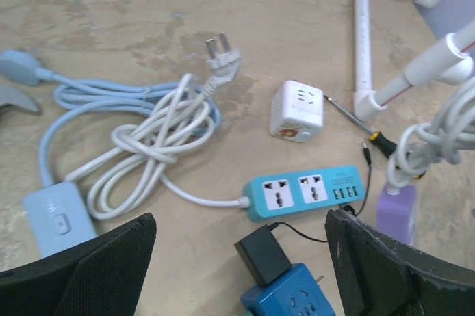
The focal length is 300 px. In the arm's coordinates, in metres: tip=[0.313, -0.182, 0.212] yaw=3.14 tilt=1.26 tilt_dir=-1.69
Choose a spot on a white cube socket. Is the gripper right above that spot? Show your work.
White cube socket: at (296, 109)
Going straight down, the gripper lands at: (193, 255)
Gap right in the image ≈ 0.103 m
Gap up in the image ≈ 0.170 m
Image right, in the arm's axes = (cos(yaw), sin(yaw)) = (cos(3.14), sin(3.14)) = (-1.000, 0.002)
Image up, in the arm's axes = (-sin(yaw), cos(yaw)) = (-0.002, -1.000)
Move = gap right × image right + gap up × image up = 0.103 × (-1.000, 0.002) + 0.170 × (-0.002, -1.000) = (-0.103, -0.170) m
Goal = tip + move = (0.313, -0.182) + (-0.103, -0.170) = (0.210, -0.352) m
Length of the move = √((-0.103)² + (-0.170)²) = 0.199 m
Lined up (within 0.02 m)? 0.199 ≥ 0.02, so no
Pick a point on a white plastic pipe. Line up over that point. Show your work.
White plastic pipe: at (362, 55)
Going straight down, the gripper lands at: (193, 255)
Gap right in the image ≈ 0.248 m
Gap up in the image ≈ 0.329 m
Image right, in the arm's axes = (cos(yaw), sin(yaw)) = (cos(3.14), sin(3.14)) = (-1.000, 0.002)
Image up, in the arm's axes = (-sin(yaw), cos(yaw)) = (-0.002, -1.000)
Move = gap right × image right + gap up × image up = 0.248 × (-1.000, 0.002) + 0.329 × (-0.002, -1.000) = (-0.249, -0.329) m
Goal = tip + move = (0.313, -0.182) + (-0.249, -0.329) = (0.064, -0.511) m
Length of the move = √((-0.249)² + (-0.329)²) = 0.413 m
Lined up already (within 0.02 m)? 0.413 ≥ 0.02, so no
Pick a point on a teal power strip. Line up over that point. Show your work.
Teal power strip: at (302, 191)
Going straight down, the gripper lands at: (193, 255)
Gap right in the image ≈ 0.120 m
Gap up in the image ≈ 0.075 m
Image right, in the arm's axes = (cos(yaw), sin(yaw)) = (cos(3.14), sin(3.14)) = (-1.000, 0.002)
Image up, in the arm's axes = (-sin(yaw), cos(yaw)) = (-0.002, -1.000)
Move = gap right × image right + gap up × image up = 0.120 × (-1.000, 0.002) + 0.075 × (-0.002, -1.000) = (-0.120, -0.075) m
Goal = tip + move = (0.313, -0.182) + (-0.120, -0.075) = (0.193, -0.257) m
Length of the move = √((-0.120)² + (-0.075)²) = 0.142 m
Lined up already (within 0.02 m)? 0.142 ≥ 0.02, so no
